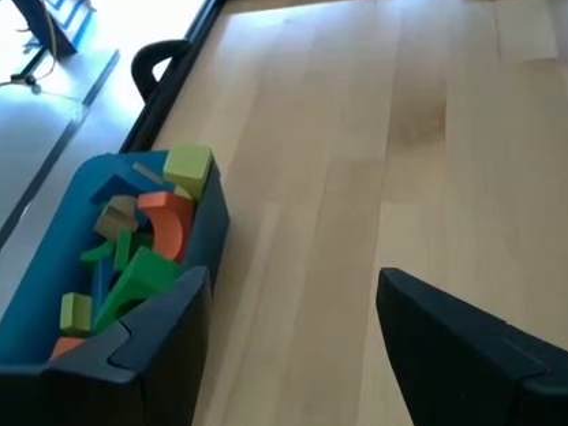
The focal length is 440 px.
Estimate the distance between the camera and the point at column 523, row 335. Give it in meters. The range from the camera to the point at column 523, row 335 is 0.074 m.
Distance of the point at column 432, row 423 relative to the point at column 559, row 357, in meters? The vector from the point at column 559, row 357 to the point at column 432, row 423 has a length of 0.027 m.
I'm trying to figure out if the point at column 21, row 70 or the teal bin at column 109, row 260 is closer to the camera. Which? Checking the point at column 21, row 70 against the teal bin at column 109, row 260, the one with less depth is the teal bin at column 109, row 260.
I'd like to know the distance between the point at column 21, row 70 and the teal bin at column 109, row 260. Give it in meters. The direct distance between the point at column 21, row 70 and the teal bin at column 109, row 260 works out to 2.811 m.
What's the distance from my viewpoint to the point at column 292, row 11, in meters? From the look of it, the point at column 292, row 11 is 0.570 m from the camera.
If you stretched a string from the point at column 292, row 11 straight to the point at column 26, row 130, how long would it be, in meters? The real-world distance between the point at column 292, row 11 and the point at column 26, row 130 is approximately 2.124 m.
